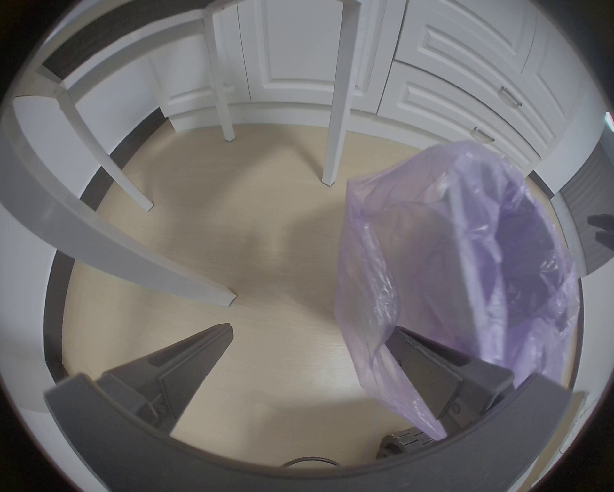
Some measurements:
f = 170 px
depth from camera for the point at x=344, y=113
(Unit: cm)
Approx. 22.1 centimeters
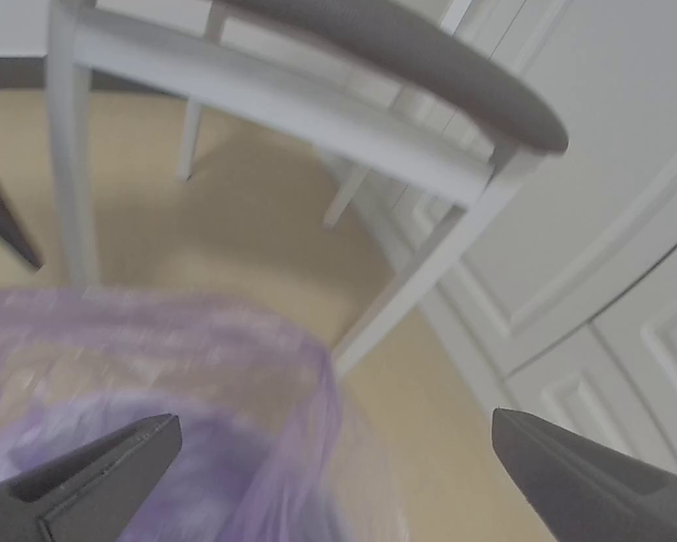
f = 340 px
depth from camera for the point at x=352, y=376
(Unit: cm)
Approx. 53.1 centimeters
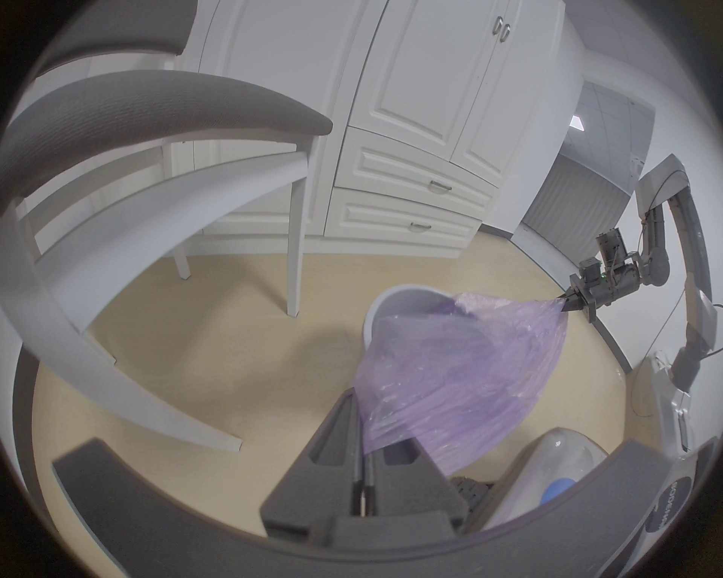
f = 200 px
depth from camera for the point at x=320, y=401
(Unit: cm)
Approx. 36.0 centimeters
